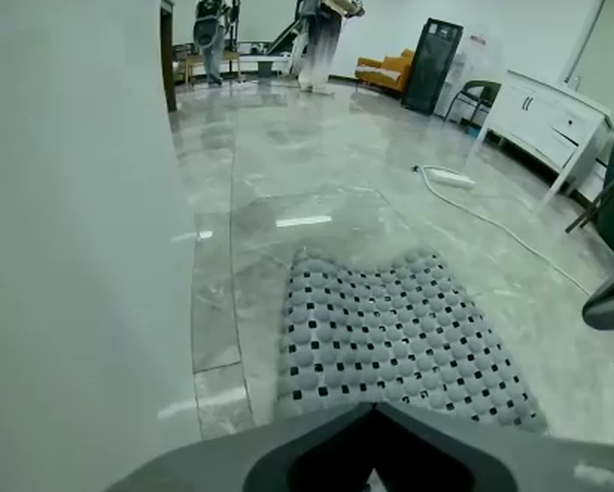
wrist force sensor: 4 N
How far is the mat seen at (389, 336) from me, looking through this camera?
Answer: It's about 0.282 m away.
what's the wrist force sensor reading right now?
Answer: 4 N
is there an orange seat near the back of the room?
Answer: yes, there is
How far does the camera sit from the point at (437, 124)?
Answer: 1.821 m, roughly.
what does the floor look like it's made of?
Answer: it seems to be made of shiny, polished stone-look tile.
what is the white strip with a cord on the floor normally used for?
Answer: plugging in electrical devices
